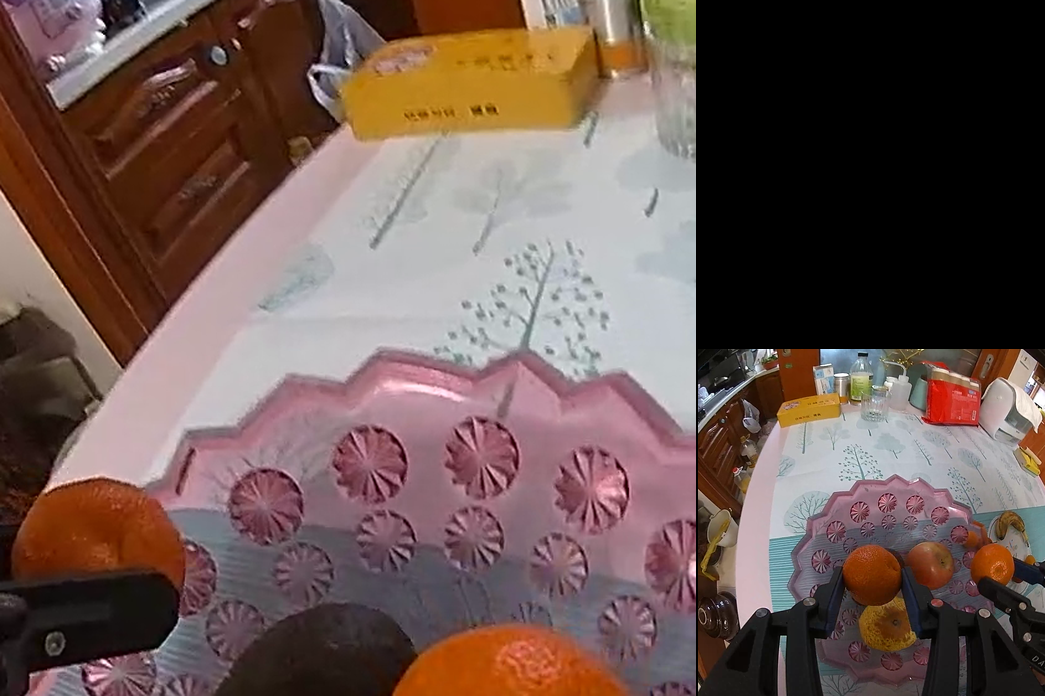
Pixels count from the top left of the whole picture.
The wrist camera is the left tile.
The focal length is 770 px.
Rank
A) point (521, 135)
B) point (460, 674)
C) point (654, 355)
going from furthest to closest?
point (521, 135) → point (654, 355) → point (460, 674)

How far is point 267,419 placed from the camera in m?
0.294

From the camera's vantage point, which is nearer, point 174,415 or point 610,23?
point 174,415

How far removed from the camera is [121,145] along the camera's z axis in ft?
4.407

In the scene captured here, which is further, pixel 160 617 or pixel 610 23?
pixel 610 23

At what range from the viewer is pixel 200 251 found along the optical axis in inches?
60.53

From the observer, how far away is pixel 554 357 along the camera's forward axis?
13.98 inches

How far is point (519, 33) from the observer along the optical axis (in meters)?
0.579

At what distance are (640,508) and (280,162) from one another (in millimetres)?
1597

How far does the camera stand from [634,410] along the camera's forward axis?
23.0 centimetres

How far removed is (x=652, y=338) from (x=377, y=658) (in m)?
0.213

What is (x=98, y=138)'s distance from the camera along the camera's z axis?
1294mm

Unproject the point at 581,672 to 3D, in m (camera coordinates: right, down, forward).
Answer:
(0.035, 0.048, 0.102)

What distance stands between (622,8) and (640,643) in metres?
0.507

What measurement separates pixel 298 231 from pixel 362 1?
1649 millimetres

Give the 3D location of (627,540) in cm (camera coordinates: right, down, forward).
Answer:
(9.1, 6.1, 23.0)

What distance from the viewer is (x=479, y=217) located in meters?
0.469

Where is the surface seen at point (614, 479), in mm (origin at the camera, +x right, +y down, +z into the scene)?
(88, 42, 236)

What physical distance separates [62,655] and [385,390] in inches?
6.76

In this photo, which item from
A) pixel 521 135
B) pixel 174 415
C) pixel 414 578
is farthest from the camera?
pixel 521 135

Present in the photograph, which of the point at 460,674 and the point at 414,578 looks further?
the point at 414,578

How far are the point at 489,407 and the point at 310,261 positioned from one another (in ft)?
0.812

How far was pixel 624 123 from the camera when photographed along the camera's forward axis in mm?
516
